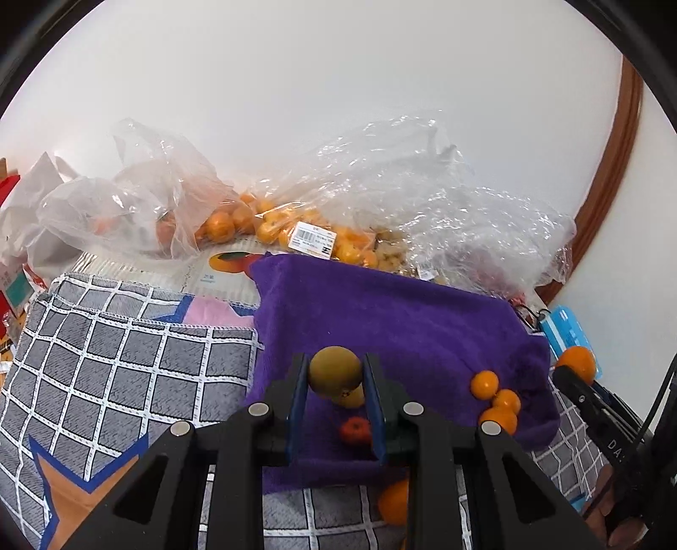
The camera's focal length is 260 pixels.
quick q: the white wall at (x=296, y=85) farther from cam than the red fruit at (x=356, y=430)? True or false?
true
Can you tell if the spot at (x=280, y=244) is more than 14 centimetres away from the camera? True or false?
true
what is distance of the brownish-green fruit at (x=334, y=370) to the camera
Roughly is fine.
It's roughly 11 centimetres from the lens.
What is the Euclidean distance between the white wall at (x=296, y=85) and the red fruit at (x=356, y=430)? Roughly is fine.
About 40 centimetres apart.
Taking depth into account, what's the distance between the purple towel at (x=402, y=322) and the spot at (x=314, y=279)? Roughly is fine.
I'd say 11 centimetres.
Let me know the depth of the purple towel at (x=402, y=322). Roughly is fine.
It's about 29 centimetres away.
Which one is less deep in the scene, the spot at (x=297, y=391) or the spot at (x=267, y=100)?
Pretty sure it's the spot at (x=297, y=391).
Need depth of the spot at (x=314, y=279) from the camera. Roughly is fine.
The spot at (x=314, y=279) sits about 27 centimetres away.
